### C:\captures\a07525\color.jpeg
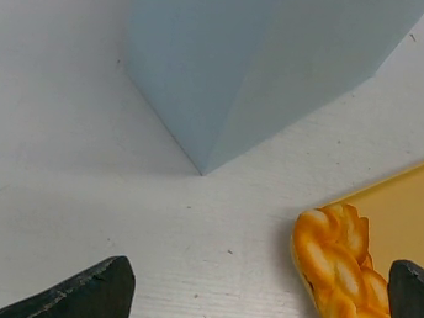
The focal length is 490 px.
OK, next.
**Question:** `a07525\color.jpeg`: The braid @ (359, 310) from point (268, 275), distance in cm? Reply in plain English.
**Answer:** Roughly 7.5 cm in a straight line.

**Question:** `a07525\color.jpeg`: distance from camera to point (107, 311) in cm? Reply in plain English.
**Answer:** Depth: 12.7 cm.

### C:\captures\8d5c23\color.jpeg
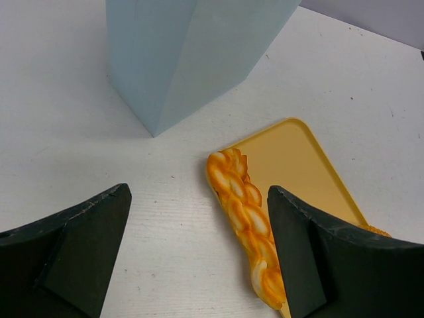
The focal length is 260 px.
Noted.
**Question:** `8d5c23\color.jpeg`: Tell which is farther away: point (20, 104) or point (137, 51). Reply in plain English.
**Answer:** That's point (20, 104).

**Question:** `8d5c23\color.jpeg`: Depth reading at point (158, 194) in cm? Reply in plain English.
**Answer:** The camera is 36.1 cm from point (158, 194).

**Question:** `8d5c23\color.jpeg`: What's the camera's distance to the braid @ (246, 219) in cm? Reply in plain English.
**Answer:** It's roughly 35.0 cm from the lens.

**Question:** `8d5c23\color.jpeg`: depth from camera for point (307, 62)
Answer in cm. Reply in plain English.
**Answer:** 53.9 cm from the camera.

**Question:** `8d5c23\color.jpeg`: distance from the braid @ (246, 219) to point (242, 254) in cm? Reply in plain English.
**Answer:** Straight line: 6.0 cm.

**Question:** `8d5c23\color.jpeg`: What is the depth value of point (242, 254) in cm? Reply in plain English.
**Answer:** 37.3 cm from the camera.

